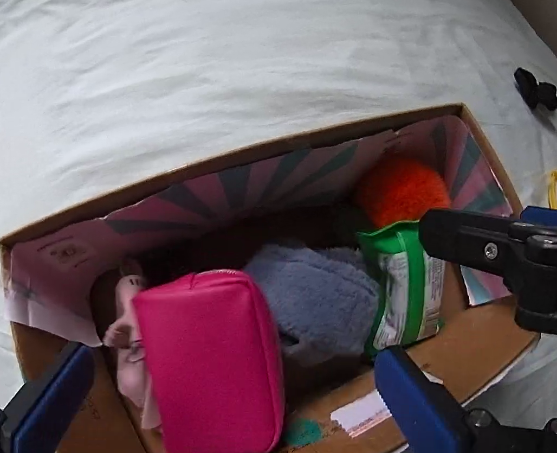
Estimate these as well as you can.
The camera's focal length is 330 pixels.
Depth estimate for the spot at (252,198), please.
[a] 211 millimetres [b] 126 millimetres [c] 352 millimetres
a
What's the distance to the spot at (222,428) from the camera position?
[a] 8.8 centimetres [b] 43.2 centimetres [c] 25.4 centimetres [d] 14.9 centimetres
d
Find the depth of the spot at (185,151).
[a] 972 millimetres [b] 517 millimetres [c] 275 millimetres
c
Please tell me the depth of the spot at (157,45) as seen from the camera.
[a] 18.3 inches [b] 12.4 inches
b
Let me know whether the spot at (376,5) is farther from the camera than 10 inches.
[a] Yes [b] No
a
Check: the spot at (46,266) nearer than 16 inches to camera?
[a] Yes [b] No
a
